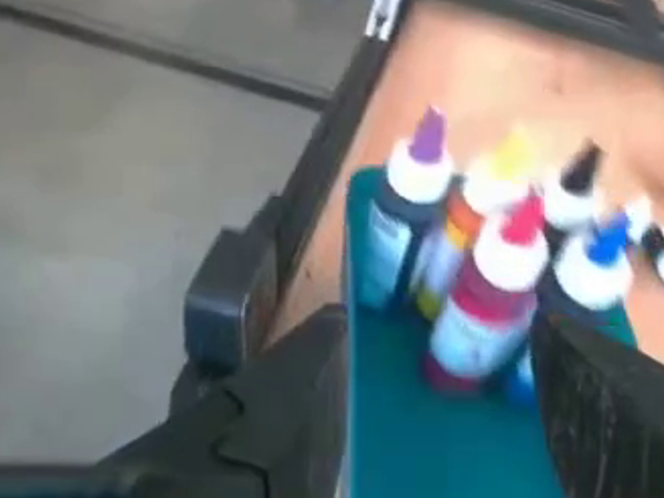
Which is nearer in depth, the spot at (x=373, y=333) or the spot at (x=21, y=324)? The spot at (x=373, y=333).
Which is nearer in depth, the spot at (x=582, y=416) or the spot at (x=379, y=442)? The spot at (x=582, y=416).
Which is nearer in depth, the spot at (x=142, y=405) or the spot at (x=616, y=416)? The spot at (x=616, y=416).
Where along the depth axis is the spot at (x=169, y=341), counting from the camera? 126.9 centimeters.
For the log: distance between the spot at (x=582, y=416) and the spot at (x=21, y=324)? 131.9 centimeters.
